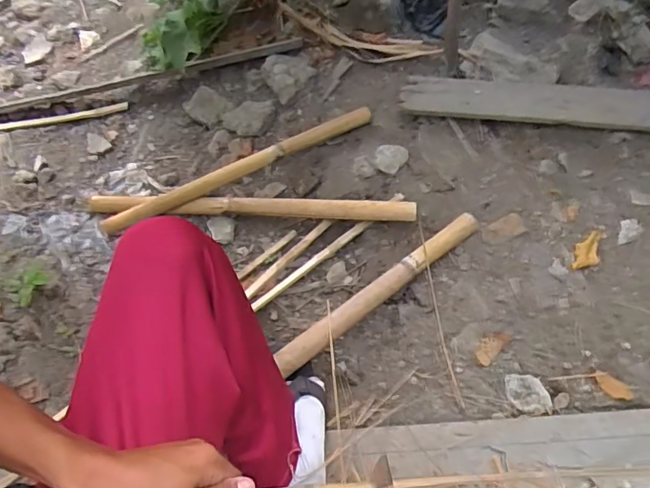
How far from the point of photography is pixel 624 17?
1017 millimetres

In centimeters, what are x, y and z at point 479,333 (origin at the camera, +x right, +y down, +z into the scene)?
(26.2, 15.1, 83.1)

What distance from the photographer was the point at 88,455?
38.3cm

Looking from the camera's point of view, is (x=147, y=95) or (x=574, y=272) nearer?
(x=574, y=272)

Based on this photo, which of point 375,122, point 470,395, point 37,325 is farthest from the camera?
point 375,122

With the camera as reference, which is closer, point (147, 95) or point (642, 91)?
point (642, 91)

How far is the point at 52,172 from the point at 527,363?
109.8cm

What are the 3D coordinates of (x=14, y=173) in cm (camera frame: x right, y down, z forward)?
(-73.2, -16.6, 115.7)

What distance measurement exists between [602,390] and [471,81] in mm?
635

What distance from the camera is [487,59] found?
1.02 m

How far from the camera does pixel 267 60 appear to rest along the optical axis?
112.7 centimetres

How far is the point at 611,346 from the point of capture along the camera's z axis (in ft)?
2.61

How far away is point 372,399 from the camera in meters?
0.81

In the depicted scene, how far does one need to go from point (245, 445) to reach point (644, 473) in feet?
1.85

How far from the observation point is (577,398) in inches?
30.12

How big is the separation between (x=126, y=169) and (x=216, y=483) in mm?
900

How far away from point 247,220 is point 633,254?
0.71m

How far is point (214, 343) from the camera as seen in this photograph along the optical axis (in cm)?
54.1

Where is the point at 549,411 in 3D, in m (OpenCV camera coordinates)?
(0.348, 0.259, 0.761)

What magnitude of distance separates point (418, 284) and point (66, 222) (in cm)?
76.1

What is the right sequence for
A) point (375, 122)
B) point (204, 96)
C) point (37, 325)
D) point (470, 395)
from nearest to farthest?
point (470, 395) < point (37, 325) < point (375, 122) < point (204, 96)

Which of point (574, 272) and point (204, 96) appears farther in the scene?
point (204, 96)

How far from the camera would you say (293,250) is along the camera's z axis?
3.117 feet
